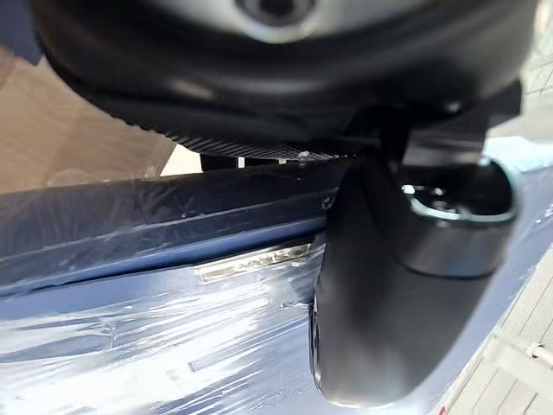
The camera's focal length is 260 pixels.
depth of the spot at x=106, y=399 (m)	0.100
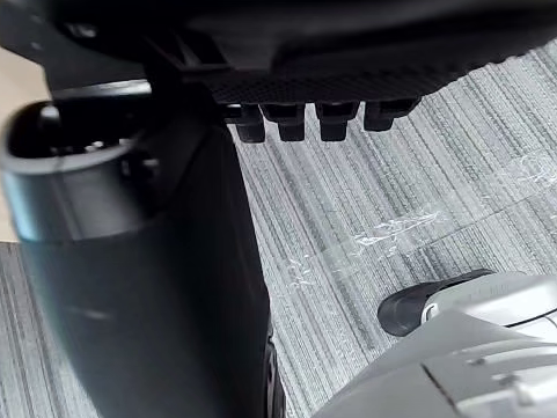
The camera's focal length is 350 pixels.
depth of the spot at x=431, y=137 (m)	0.570
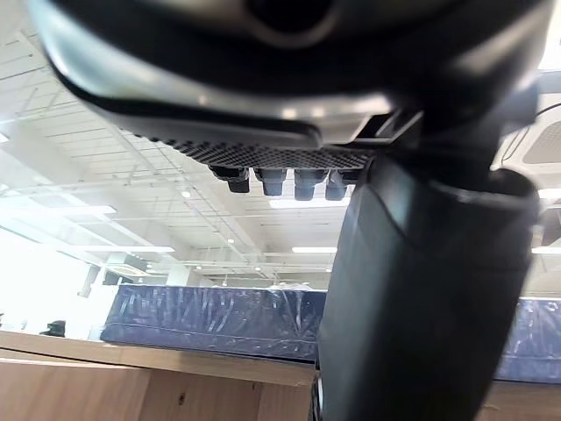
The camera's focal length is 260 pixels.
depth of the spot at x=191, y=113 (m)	0.051
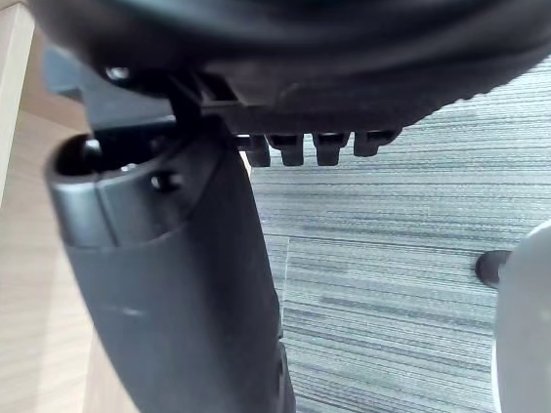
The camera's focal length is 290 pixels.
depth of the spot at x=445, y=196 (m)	0.495
